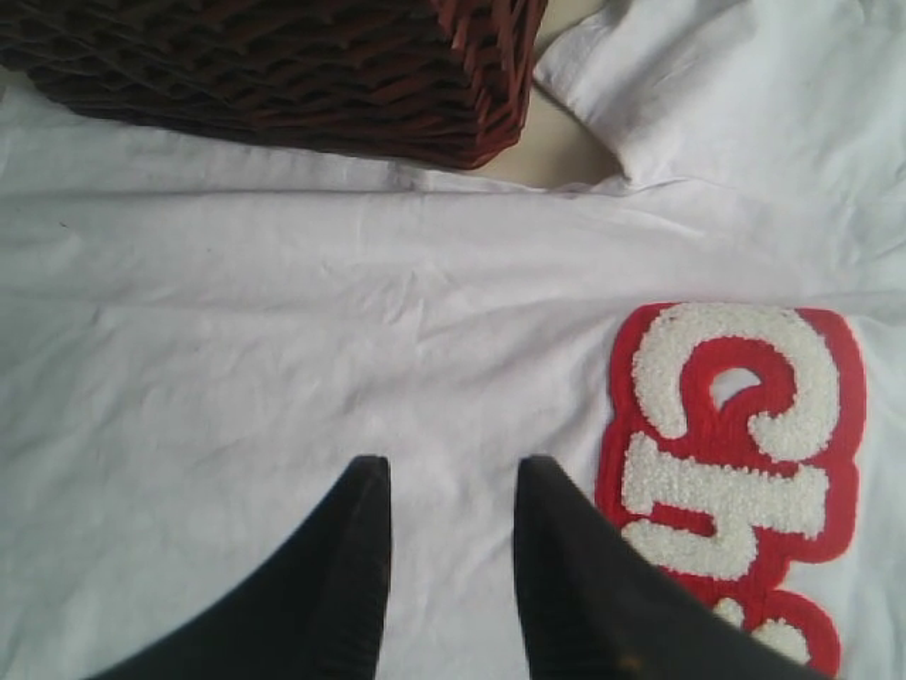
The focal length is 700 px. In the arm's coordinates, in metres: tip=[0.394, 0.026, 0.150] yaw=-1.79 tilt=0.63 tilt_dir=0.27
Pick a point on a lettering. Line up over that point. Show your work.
Lettering: at (728, 425)
Where the gripper would land: (578, 470)
Offset right in the picture ≈ 0.055 m
Offset up in the picture ≈ 0.017 m
Picture right, in the arm's axes = (cos(yaw), sin(yaw)) = (cos(-1.79), sin(-1.79)) = (-0.217, -0.976)
Picture up, in the arm's axes = (-sin(yaw), cos(yaw)) = (0.976, -0.217)
Move = offset right × picture right + offset up × picture up = 0.055 × (-0.217, -0.976) + 0.017 × (0.976, -0.217) = (0.005, -0.057) m
New position = tip + move = (0.394, 0.026) + (0.005, -0.057) = (0.399, -0.031) m
Length of the move = √(0.005² + (-0.057)²) = 0.057 m
Already lined up (within 0.02 m)? 0.057 ≥ 0.02, so no
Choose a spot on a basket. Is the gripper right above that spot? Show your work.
Basket: at (285, 64)
Where the gripper would land: (578, 470)
Offset right in the picture ≈ -0.094 m
Offset up in the picture ≈ 0.144 m
Picture right, in the arm's axes = (cos(yaw), sin(yaw)) = (cos(-1.79), sin(-1.79)) = (-0.217, -0.976)
Picture up, in the arm's axes = (-sin(yaw), cos(yaw)) = (0.976, -0.217)
Move = offset right × picture right + offset up × picture up = -0.094 × (-0.217, -0.976) + 0.144 × (0.976, -0.217) = (0.161, 0.060) m
New position = tip + move = (0.394, 0.026) + (0.161, 0.060) = (0.555, 0.086) m
Length of the move = √(0.161² + 0.060²) = 0.172 m
Lined up (within 0.02 m)? 0.172 ≥ 0.02, so no
